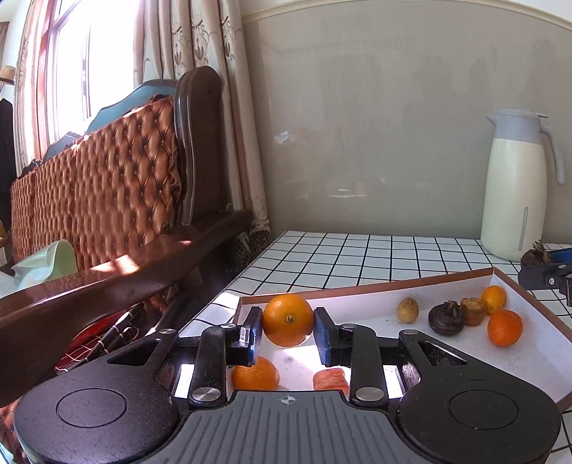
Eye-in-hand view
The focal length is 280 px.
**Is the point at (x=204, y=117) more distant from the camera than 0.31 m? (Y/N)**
Y

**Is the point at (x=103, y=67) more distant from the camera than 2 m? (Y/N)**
N

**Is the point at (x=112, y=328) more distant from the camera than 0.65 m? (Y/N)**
N

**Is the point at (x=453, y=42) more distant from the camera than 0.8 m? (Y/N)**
N

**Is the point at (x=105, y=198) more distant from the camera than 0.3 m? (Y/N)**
Y

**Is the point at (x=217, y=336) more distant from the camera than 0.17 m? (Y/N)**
N

